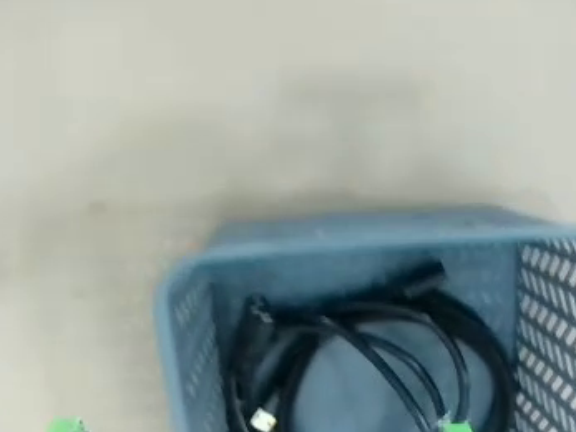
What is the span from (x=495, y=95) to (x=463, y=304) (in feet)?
0.45

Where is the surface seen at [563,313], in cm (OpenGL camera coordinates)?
(15.8, -5.4, -31.8)

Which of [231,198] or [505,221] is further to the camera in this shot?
[231,198]

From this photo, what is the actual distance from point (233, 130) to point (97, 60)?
97mm

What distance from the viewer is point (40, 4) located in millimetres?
346

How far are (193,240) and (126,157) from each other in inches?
2.63

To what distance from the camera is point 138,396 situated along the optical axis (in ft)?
1.29

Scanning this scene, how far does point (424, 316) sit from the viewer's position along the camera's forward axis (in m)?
0.36

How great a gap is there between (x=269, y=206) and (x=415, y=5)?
0.506ft

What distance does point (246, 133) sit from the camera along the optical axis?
36.4 centimetres

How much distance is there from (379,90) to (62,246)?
0.22 metres

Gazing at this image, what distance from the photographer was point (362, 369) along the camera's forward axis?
15.25 inches

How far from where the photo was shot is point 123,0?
34.7 centimetres

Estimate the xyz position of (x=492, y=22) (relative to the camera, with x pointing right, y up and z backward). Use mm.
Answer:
(127, 125, -354)

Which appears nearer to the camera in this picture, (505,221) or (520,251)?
(505,221)

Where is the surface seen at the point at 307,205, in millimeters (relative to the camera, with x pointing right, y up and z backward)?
(12, 7, -372)

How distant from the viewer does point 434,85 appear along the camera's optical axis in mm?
361

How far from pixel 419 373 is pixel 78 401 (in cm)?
23.5

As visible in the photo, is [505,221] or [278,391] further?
[278,391]

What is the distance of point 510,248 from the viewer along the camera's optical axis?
0.37 metres

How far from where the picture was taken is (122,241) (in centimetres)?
37.4
